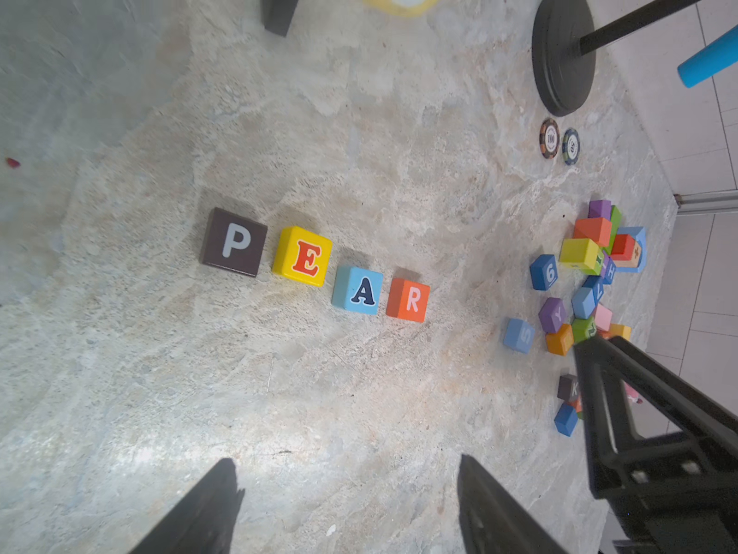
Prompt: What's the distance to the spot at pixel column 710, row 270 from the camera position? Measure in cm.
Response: The camera is 70.5 cm from the spot at pixel column 710, row 270.

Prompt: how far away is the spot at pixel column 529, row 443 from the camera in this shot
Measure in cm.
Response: About 41.0 cm.

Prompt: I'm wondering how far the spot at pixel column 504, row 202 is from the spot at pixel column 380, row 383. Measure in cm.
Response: It comes to 21.8 cm.

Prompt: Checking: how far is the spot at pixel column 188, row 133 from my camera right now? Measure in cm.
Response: 16.0 cm from the camera.

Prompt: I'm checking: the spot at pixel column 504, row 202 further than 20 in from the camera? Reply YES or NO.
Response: NO.

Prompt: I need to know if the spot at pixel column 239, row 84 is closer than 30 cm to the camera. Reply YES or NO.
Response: YES.

